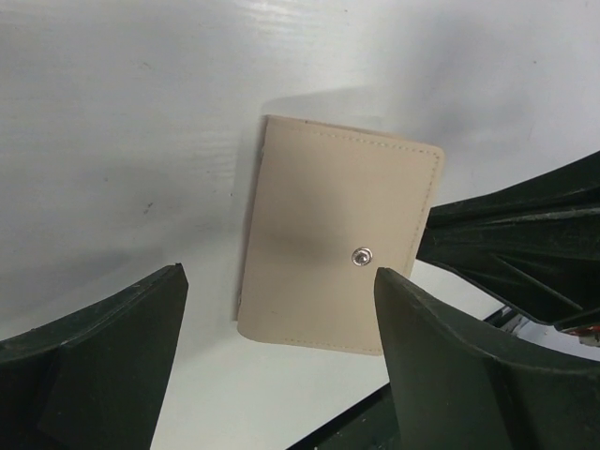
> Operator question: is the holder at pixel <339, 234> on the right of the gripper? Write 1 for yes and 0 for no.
1
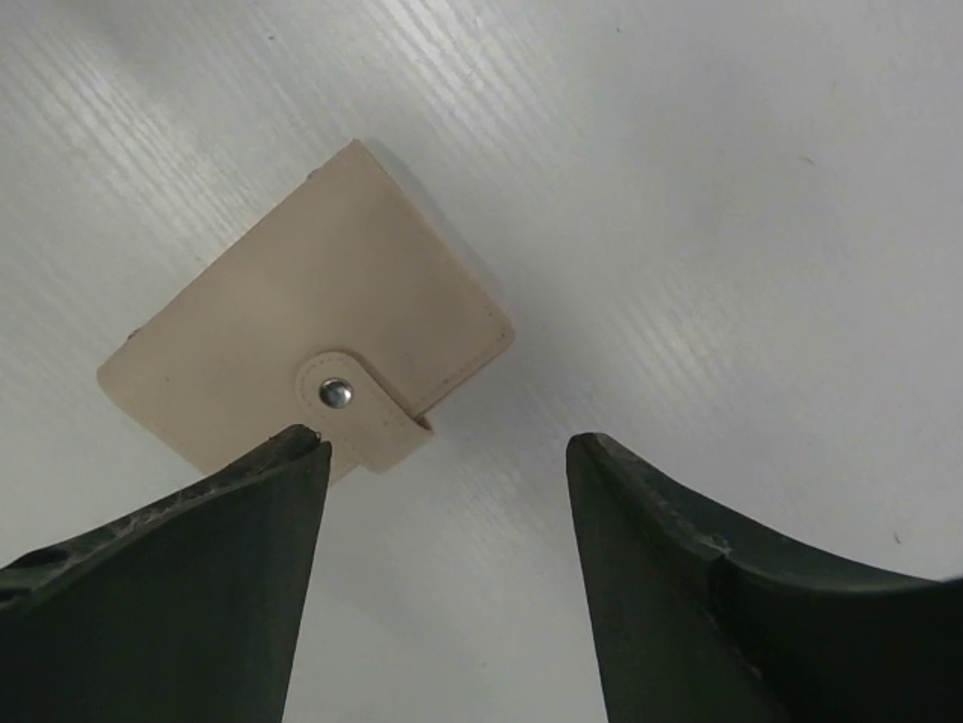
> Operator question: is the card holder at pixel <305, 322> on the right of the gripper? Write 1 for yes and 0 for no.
0
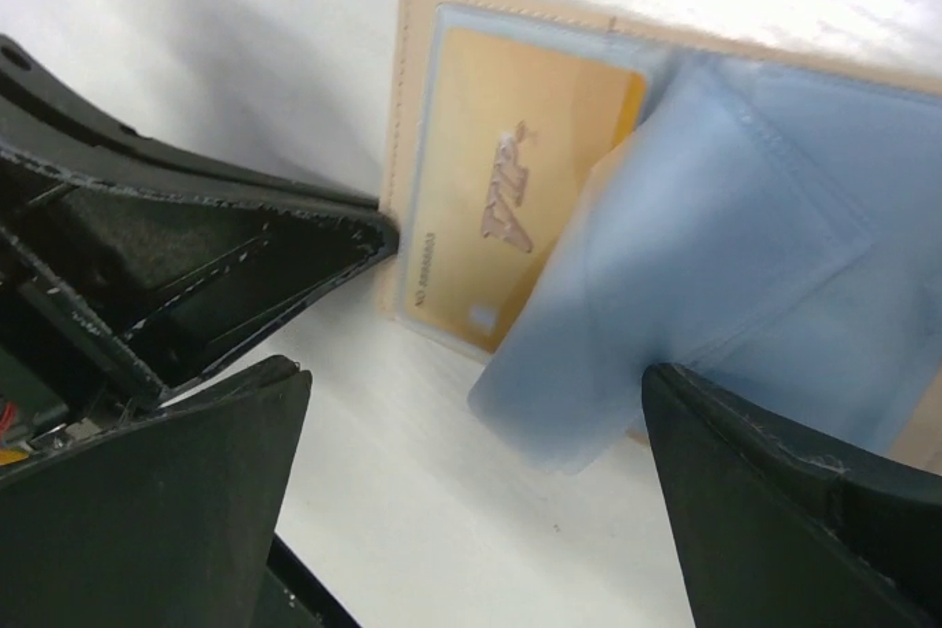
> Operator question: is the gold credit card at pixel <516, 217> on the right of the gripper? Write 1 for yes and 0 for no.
1
